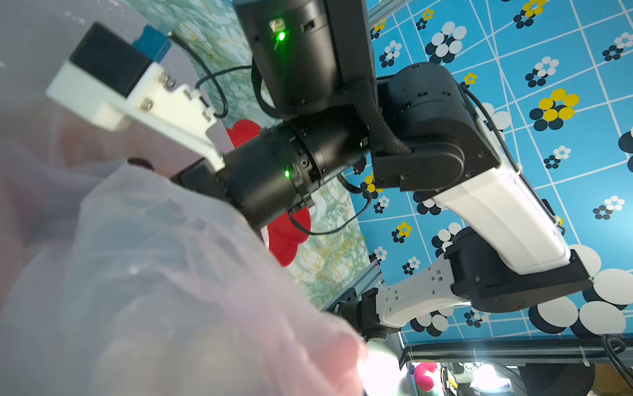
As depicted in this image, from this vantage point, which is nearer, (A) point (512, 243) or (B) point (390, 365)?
(A) point (512, 243)

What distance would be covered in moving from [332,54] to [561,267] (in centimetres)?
28.5

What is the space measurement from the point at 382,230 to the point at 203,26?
2.432 ft

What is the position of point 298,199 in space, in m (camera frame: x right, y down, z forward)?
(-0.012, 0.001, 0.172)

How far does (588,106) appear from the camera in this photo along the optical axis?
22.33 inches

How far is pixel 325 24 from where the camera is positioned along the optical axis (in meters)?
0.120

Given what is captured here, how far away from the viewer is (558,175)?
0.609 meters

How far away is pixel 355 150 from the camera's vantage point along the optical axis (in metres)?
0.177

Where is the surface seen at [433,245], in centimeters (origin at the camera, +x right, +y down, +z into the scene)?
(37.8, 14.3, 78.6)

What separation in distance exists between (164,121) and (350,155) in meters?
0.116

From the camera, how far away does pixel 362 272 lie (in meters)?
0.793

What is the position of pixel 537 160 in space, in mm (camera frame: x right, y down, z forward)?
(584, -93, 629)

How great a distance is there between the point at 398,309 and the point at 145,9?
0.654m

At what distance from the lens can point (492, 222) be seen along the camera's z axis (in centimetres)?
20.0

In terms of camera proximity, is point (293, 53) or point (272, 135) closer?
point (293, 53)

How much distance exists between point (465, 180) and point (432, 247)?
69.5 centimetres

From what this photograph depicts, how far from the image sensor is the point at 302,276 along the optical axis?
1.805 feet

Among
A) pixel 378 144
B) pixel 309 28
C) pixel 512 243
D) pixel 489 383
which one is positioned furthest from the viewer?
pixel 489 383

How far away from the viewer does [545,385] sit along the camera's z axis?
2.107 ft

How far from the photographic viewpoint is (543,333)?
2.152 feet

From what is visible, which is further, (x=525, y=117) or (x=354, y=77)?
(x=525, y=117)

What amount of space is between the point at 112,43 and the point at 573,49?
2.959ft

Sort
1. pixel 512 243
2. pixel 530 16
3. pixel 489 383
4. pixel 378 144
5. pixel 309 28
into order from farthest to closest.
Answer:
pixel 489 383 > pixel 530 16 > pixel 512 243 > pixel 378 144 > pixel 309 28
